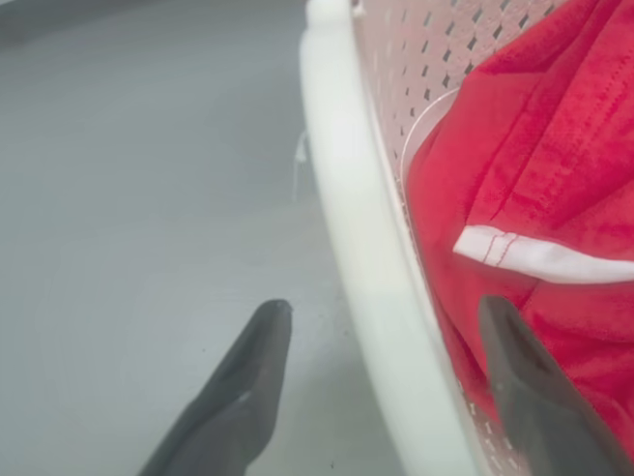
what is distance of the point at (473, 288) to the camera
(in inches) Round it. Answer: 7 inches, roughly.
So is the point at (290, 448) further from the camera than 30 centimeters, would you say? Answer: Nope.
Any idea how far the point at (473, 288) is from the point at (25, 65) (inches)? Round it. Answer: It comes to 10 inches.
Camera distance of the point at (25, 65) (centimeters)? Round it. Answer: 27 centimeters.
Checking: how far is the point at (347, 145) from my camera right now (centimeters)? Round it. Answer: Its depth is about 7 centimeters.
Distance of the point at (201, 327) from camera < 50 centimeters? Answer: Yep.
